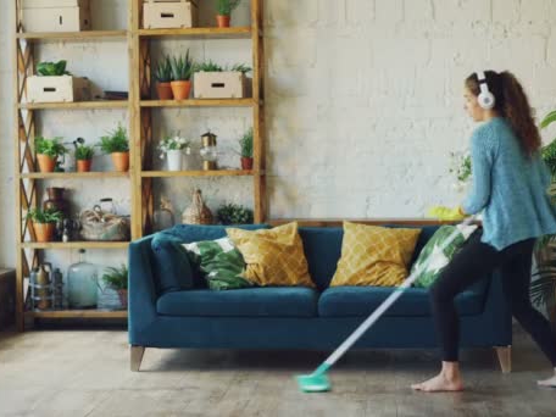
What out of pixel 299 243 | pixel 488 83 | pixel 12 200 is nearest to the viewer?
pixel 488 83

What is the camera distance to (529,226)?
372cm

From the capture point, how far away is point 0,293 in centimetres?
583

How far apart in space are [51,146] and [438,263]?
2.71 meters

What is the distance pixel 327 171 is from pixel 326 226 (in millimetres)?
471

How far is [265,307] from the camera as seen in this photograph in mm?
4438

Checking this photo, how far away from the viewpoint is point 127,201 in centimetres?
599

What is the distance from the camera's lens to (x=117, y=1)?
5.88 meters

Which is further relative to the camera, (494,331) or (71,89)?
(71,89)

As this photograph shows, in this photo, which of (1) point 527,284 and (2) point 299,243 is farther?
(2) point 299,243

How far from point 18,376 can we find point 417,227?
234 cm

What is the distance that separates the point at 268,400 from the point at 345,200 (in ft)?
6.83

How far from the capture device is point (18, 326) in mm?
5785

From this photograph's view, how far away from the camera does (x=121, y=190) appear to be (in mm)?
5996

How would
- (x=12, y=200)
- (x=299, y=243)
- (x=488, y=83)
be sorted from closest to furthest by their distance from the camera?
1. (x=488, y=83)
2. (x=299, y=243)
3. (x=12, y=200)

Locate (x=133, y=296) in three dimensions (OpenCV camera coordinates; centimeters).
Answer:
(-74, 46, 451)

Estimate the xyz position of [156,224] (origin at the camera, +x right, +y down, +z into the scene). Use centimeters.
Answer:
(-80, 11, 575)

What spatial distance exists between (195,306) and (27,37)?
7.88 ft

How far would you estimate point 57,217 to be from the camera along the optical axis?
230 inches

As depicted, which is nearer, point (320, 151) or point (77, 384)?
point (77, 384)

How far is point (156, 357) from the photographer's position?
4.88 metres

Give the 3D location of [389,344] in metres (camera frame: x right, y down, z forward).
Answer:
(0.56, 0.68, 4.40)

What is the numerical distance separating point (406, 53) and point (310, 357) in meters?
2.09
